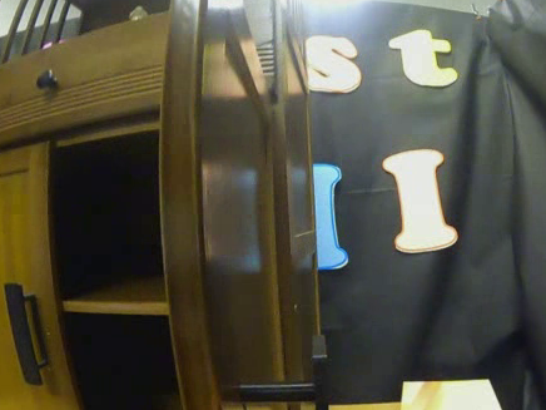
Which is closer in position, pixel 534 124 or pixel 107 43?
pixel 107 43

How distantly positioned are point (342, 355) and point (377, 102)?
85.0 cm

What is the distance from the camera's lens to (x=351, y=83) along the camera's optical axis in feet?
3.801

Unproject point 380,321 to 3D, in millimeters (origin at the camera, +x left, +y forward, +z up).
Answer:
(-295, 1033, -363)

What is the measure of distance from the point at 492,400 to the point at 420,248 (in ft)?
1.909

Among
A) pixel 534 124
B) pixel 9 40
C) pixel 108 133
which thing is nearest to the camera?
pixel 108 133

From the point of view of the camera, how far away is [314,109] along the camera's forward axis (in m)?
1.152

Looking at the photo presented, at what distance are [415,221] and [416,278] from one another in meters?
0.184

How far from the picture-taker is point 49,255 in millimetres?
426

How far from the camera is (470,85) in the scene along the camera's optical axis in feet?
3.716

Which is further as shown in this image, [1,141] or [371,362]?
[371,362]

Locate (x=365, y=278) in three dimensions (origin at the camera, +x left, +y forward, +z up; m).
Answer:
(-0.251, 1.055, -0.227)

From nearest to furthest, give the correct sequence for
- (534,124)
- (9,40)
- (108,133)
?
(108,133) < (9,40) < (534,124)

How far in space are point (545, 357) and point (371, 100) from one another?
95.0 cm

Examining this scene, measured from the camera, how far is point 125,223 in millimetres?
805

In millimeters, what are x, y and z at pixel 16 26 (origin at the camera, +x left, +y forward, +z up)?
(559, 657, 454)

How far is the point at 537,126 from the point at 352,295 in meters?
0.742

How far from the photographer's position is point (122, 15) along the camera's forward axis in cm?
87.3

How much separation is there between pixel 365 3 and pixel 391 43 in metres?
0.238

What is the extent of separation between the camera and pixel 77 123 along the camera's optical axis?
16.71 inches

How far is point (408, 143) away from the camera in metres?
1.110

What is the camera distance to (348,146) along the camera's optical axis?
1.121 meters

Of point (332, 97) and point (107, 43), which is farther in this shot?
point (332, 97)
